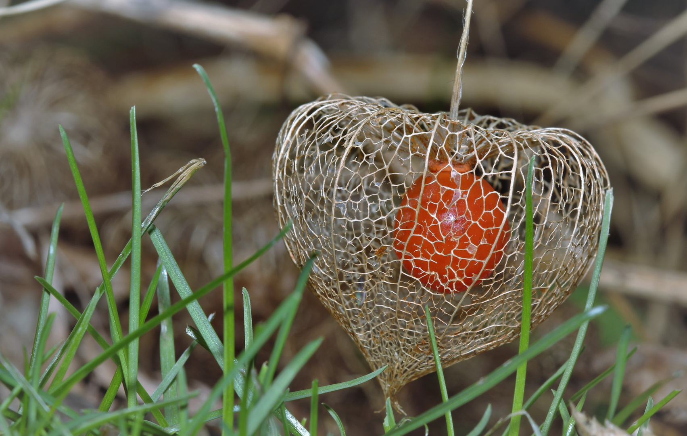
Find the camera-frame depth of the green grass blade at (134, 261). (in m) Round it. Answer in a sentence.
Along the camera's viewing axis, the green grass blade at (134, 261) is 0.08 m out.
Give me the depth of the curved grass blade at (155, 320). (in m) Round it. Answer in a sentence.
From the viewpoint of this photo, the curved grass blade at (155, 320) is 0.07 m away.
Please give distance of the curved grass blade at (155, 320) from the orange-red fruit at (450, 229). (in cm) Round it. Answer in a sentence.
The Euclidean distance from the curved grass blade at (155, 320) to the orange-red fruit at (450, 229) measures 4 cm.
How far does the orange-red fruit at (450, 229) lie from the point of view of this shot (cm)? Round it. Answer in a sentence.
Along the camera's viewing axis, the orange-red fruit at (450, 229) is 9 cm out.
